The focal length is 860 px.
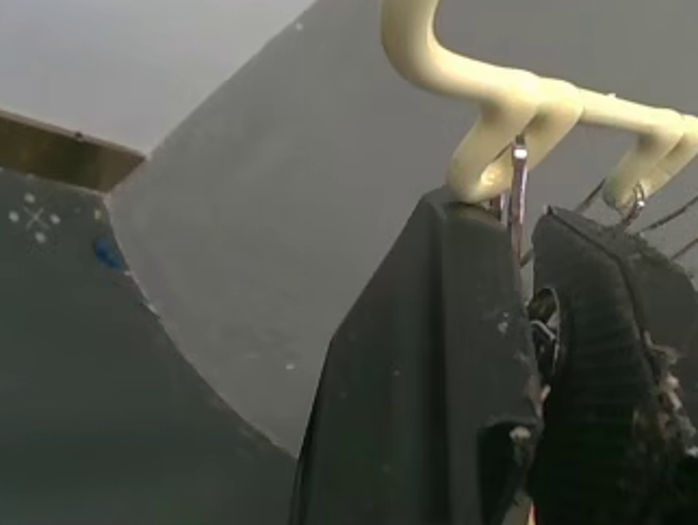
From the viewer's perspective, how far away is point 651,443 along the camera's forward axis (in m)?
0.063

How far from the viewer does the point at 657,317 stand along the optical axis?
2.78 inches

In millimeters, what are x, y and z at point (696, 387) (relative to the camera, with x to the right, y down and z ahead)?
(27, 10, 65)

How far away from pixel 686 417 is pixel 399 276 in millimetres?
26

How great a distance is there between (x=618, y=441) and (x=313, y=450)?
0.025 m

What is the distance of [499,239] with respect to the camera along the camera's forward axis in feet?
0.254

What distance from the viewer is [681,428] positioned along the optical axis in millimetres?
62

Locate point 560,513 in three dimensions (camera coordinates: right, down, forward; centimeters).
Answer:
(1.7, 2.0, 7.0)

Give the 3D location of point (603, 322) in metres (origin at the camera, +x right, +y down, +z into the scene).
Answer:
(0.022, 0.005, 0.073)

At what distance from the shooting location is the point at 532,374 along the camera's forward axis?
66mm

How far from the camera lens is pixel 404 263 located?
0.249 ft

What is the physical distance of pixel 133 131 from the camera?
1130 mm

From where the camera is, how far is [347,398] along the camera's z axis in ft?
0.236

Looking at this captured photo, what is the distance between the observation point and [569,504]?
0.228 ft
